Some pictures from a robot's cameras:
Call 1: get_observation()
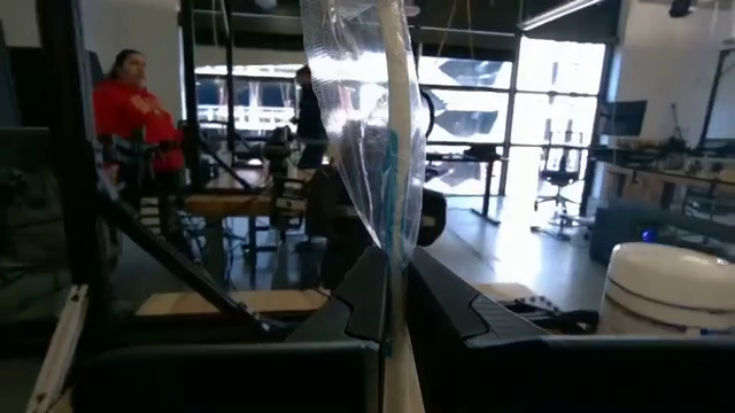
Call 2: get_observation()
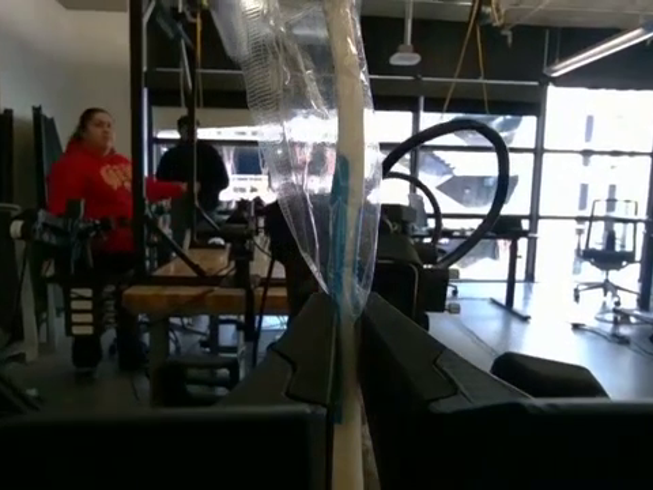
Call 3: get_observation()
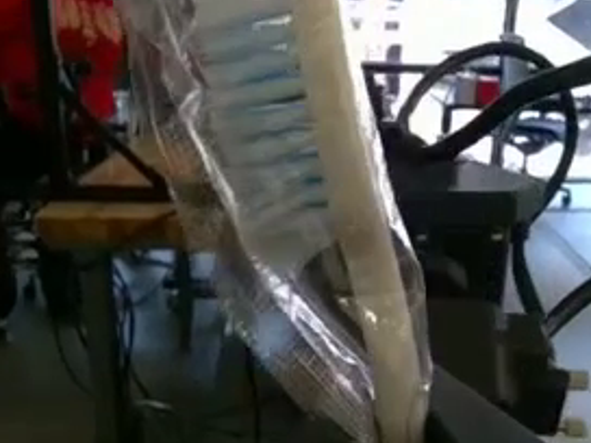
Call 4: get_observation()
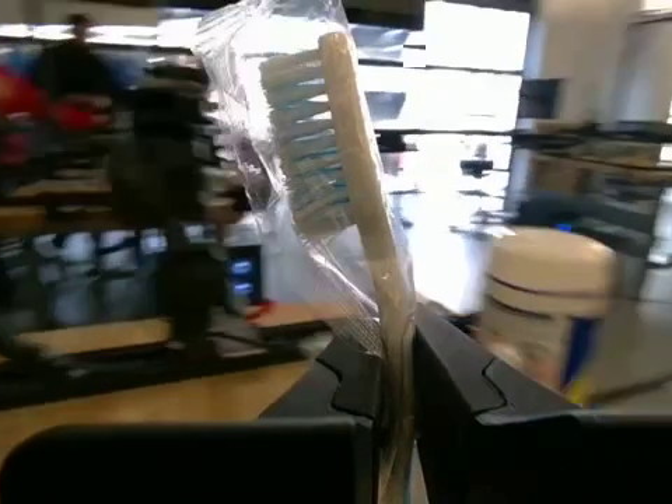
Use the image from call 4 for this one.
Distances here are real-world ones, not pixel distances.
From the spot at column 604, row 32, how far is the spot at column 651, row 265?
~1.99 metres
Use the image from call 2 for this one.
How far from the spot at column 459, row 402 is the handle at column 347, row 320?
My estimate is 0.04 metres.
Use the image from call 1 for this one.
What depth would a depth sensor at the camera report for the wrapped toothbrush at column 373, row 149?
That's 0.10 metres.
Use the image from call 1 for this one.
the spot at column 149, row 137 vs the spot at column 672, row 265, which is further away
The spot at column 149, row 137, by depth.
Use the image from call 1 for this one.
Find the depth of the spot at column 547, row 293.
Approximately 2.57 metres.
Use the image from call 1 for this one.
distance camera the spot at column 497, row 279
Close to 2.76 metres.
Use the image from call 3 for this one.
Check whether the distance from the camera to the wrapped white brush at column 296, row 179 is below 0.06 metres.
No.
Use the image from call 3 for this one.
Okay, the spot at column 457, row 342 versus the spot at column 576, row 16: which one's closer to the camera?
Closer: the spot at column 457, row 342
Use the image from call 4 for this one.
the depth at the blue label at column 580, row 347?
Depth: 0.38 metres.
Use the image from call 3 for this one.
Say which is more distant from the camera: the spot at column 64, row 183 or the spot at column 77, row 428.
That's the spot at column 77, row 428.
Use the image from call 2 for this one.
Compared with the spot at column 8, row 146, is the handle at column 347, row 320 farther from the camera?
No.
